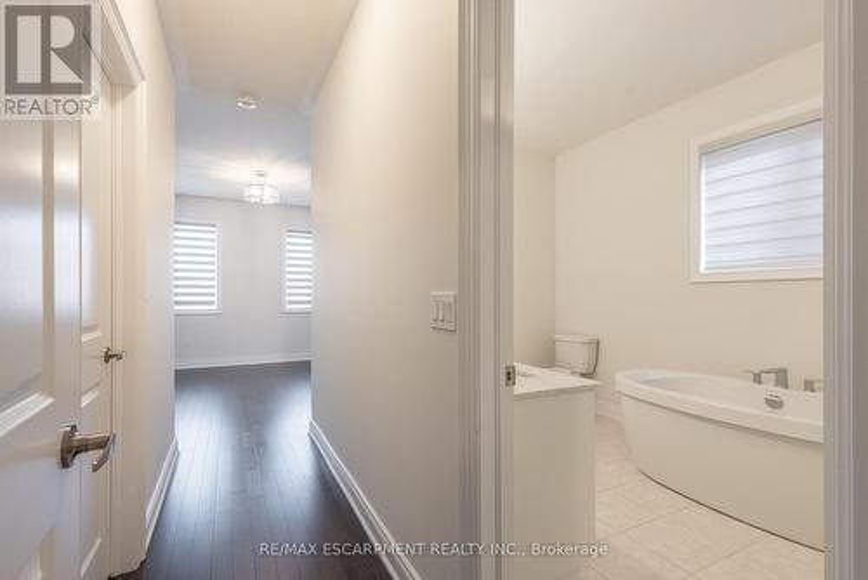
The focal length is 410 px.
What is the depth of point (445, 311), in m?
1.307
